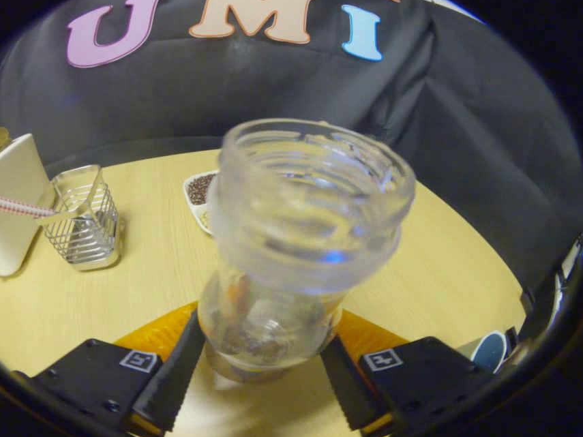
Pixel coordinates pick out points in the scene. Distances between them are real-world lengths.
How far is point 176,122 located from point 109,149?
0.206 m

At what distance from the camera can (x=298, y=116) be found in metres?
0.618

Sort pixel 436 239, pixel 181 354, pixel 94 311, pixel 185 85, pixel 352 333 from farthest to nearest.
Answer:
1. pixel 185 85
2. pixel 436 239
3. pixel 94 311
4. pixel 352 333
5. pixel 181 354

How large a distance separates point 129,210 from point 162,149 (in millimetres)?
338

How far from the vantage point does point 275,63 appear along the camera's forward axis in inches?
18.61

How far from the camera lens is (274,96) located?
544 mm

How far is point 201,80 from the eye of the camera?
16.76 inches

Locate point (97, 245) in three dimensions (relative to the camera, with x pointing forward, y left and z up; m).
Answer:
(0.167, 0.200, -0.033)

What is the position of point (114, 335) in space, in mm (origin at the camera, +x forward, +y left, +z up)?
(134, 167, -132)

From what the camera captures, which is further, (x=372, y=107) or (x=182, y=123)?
(x=372, y=107)

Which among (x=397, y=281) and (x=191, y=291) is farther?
(x=397, y=281)

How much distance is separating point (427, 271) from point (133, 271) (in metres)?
0.395

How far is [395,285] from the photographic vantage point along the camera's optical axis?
0.262 meters

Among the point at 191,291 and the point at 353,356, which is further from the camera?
the point at 191,291

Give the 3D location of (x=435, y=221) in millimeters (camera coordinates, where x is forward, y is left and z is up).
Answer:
(399, -303, -6)

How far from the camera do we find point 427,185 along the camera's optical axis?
910 millimetres

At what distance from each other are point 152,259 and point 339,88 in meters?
0.739

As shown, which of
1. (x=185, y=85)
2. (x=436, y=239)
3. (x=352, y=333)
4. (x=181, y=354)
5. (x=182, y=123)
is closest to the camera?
(x=181, y=354)

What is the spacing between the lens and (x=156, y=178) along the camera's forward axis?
0.324 m

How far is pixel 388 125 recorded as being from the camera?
783mm

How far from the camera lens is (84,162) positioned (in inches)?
15.46

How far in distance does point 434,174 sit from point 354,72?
0.621m

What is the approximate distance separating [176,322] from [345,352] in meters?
0.094
